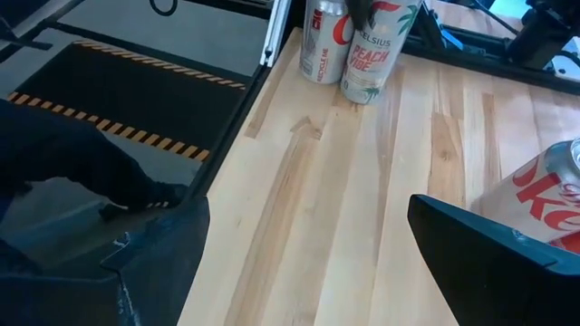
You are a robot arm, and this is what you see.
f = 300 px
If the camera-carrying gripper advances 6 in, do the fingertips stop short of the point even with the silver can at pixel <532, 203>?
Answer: No
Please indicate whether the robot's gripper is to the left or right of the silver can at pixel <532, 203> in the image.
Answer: Left
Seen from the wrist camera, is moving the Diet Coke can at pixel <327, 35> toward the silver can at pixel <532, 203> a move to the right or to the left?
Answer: Right
